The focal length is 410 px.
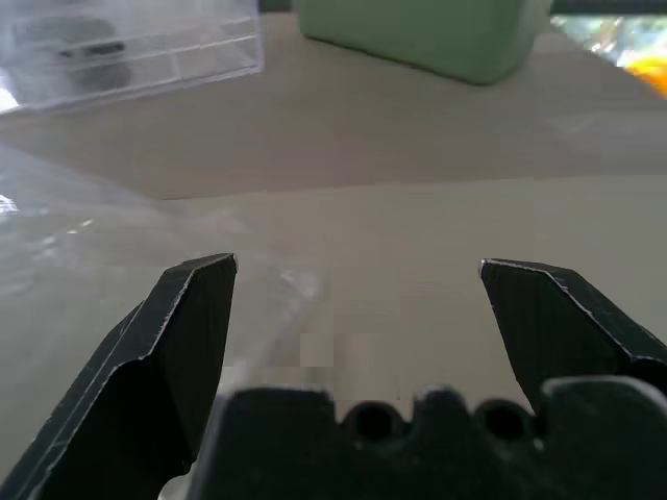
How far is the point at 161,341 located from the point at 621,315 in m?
0.073

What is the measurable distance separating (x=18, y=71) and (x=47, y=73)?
17 millimetres

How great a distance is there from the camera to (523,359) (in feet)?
0.276

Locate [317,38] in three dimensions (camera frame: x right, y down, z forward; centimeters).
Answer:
(-1.1, -22.1, 42.7)

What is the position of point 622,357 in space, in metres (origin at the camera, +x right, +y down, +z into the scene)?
(0.044, 0.016, 0.060)

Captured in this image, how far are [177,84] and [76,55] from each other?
0.072 m

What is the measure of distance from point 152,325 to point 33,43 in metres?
0.328

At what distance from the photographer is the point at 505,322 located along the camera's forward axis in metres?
0.092

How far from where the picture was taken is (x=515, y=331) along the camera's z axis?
0.088 meters

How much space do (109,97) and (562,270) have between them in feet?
1.143

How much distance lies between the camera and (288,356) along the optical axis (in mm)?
144

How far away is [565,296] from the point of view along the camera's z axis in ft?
0.234

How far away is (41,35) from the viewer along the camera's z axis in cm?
28.8

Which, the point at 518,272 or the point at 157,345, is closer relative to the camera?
the point at 157,345

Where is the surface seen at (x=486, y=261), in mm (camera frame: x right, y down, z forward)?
(39, 3, 101)

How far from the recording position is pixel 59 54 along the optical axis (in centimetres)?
29.8

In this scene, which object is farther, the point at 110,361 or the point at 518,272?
the point at 518,272

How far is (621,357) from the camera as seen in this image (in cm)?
6.0

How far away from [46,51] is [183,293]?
1.058 feet

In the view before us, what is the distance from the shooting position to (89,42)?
303mm
